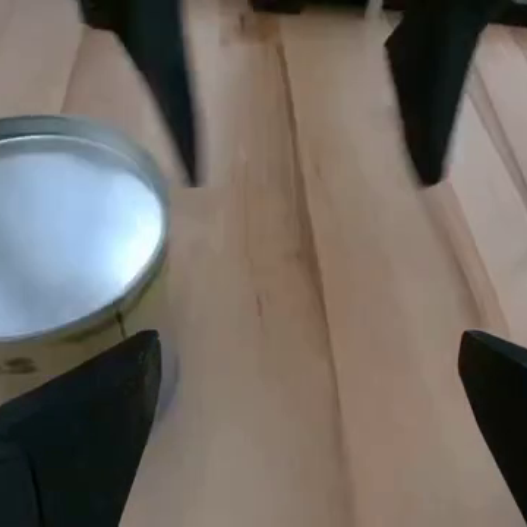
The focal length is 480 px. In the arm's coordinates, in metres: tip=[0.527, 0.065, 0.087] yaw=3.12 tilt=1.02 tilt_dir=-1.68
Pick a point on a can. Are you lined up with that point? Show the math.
Can: pixel (10, 233)
Going straight down, the gripper lands at: (266, 455)
Error right in the picture ≈ -0.070 m
Error up in the picture ≈ 0.017 m
Picture right, in the arm's axes = (cos(yaw), sin(yaw)) = (cos(3.12), sin(3.12)) = (-1.000, 0.022)
Picture up, in the arm's axes = (-sin(yaw), cos(yaw)) = (-0.022, -1.000)
Move = error right × picture right + error up × picture up = -0.070 × (-1.000, 0.022) + 0.017 × (-0.022, -1.000) = (0.070, -0.019) m
Target = tip + move = (0.527, 0.065) + (0.070, -0.019) = (0.597, 0.046) m
Distance to move = √(0.070² + (-0.019)²) = 0.073 m
Lined up (within 0.02 m)? 0.073 ≥ 0.02, so no
